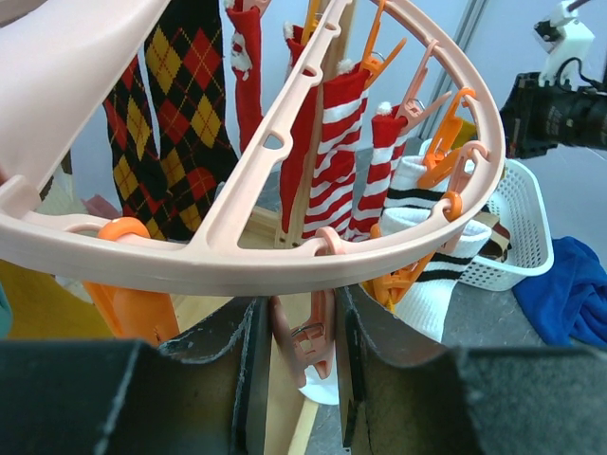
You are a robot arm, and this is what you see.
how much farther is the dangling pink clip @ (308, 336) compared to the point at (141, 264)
38 mm more distance.
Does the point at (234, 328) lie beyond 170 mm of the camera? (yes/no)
No.
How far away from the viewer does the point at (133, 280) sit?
Estimated at 100 mm.
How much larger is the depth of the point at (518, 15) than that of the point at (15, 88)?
The point at (518, 15) is farther by 640 mm.
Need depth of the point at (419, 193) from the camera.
289 mm, roughly.
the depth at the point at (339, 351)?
That's 111 mm.
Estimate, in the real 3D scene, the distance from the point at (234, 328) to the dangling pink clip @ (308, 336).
Looks like 54 mm.
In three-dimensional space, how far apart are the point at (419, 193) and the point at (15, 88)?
About 252 mm.
